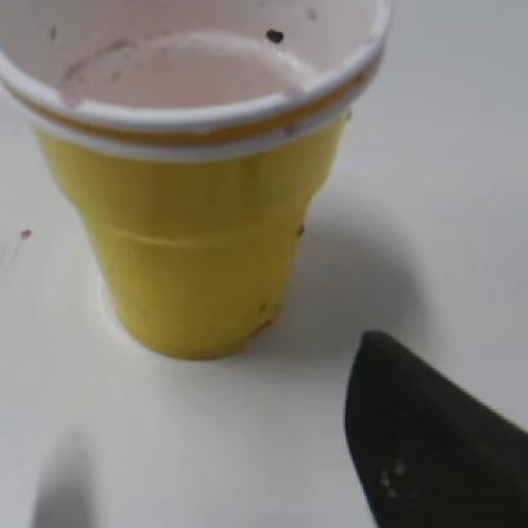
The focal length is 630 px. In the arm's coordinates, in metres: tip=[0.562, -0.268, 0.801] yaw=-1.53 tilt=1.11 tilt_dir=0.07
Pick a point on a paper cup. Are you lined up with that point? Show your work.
Paper cup: pixel (186, 165)
Where the gripper would land, going straight down: (179, 455)
Offset right in the picture ≈ 0.005 m
Offset up in the picture ≈ 0.017 m
Picture right, in the arm's axes = (cos(yaw), sin(yaw)) = (cos(-1.53), sin(-1.53)) = (0.041, -0.999)
Picture up, in the arm's axes = (-sin(yaw), cos(yaw)) = (0.999, 0.041)
Move = offset right × picture right + offset up × picture up = 0.005 × (0.041, -0.999) + 0.017 × (0.999, 0.041) = (0.017, -0.004) m
Target = tip + move = (0.562, -0.268) + (0.017, -0.004) = (0.579, -0.272) m
Distance to move = √(0.017² + (-0.004)²) = 0.017 m
Lined up (within 0.02 m)? 0.017 < 0.02, so yes
